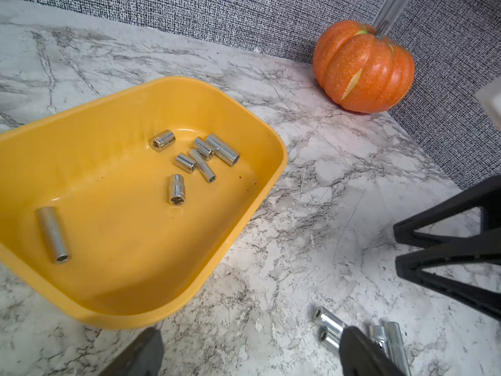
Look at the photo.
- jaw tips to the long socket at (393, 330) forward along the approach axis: 8.9cm.
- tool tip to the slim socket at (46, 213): 17.9cm.
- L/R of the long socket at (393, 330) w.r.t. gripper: Right.
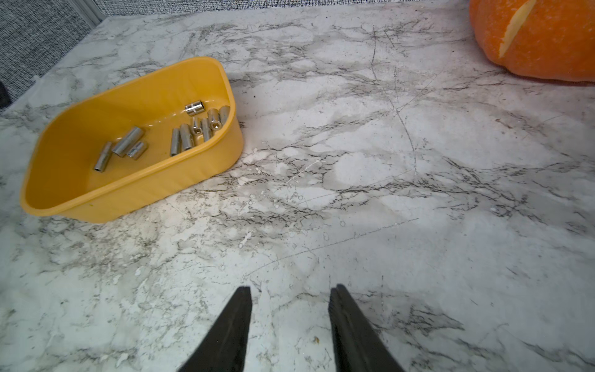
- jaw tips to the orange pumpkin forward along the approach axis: 19.1cm.
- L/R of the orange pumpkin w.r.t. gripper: Right.
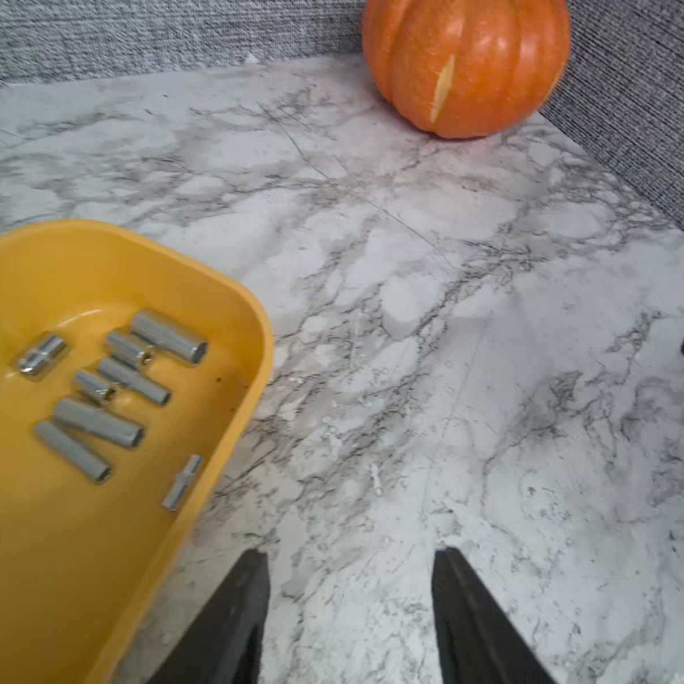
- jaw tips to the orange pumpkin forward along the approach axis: 35.4cm.
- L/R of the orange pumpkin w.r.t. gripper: Right.
